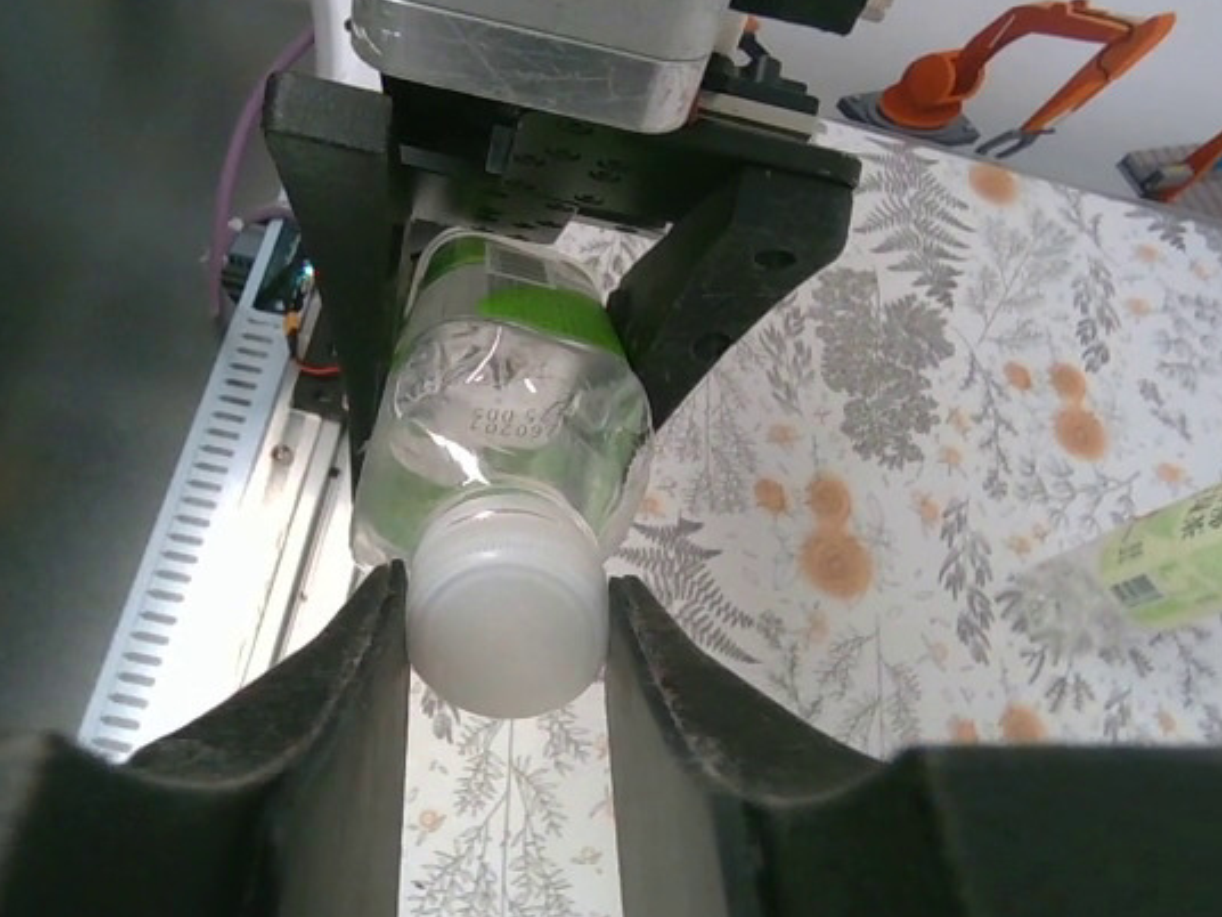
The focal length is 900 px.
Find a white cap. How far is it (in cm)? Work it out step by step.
Pixel: (507, 578)
Edge pixels: (507, 493), (507, 717)
Span in the image = 717 - 493 = 224 px
Real span ~ 3.7 cm
Depth = focal length * real span / span in the image = 900 * 3.7 / 224 = 14.9 cm
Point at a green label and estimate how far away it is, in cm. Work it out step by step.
Pixel: (1175, 566)
Edge pixels: (1167, 509), (1211, 612)
Span in the image = sqrt((1211 - 1167)**2 + (612 - 509)**2) = 112 px
Real span ~ 5.4 cm
Depth = focal length * real span / span in the image = 900 * 5.4 / 112 = 43.4 cm
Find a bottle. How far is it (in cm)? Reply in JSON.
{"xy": [507, 464], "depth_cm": 16.2}
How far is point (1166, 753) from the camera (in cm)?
3.5
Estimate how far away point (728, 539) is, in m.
0.538
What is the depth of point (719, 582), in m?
0.526
